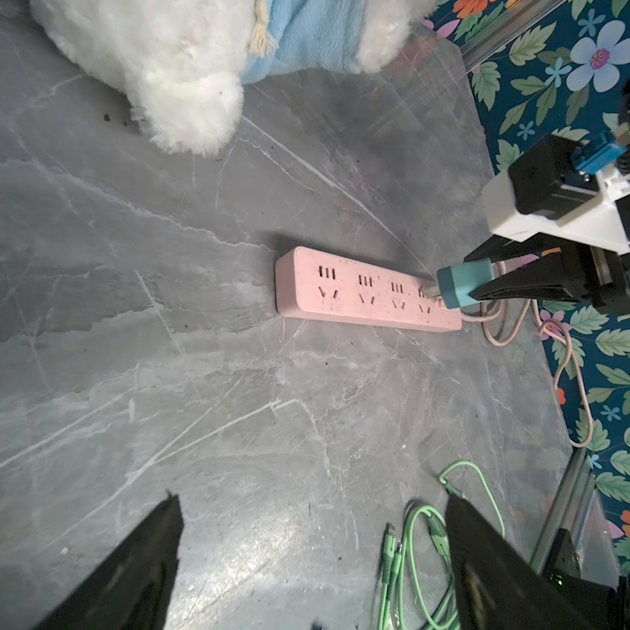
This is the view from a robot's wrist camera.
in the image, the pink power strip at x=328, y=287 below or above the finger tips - above
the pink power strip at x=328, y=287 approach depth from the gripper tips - 0.177m
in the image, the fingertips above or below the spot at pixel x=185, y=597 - above
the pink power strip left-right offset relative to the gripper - right 0.006m
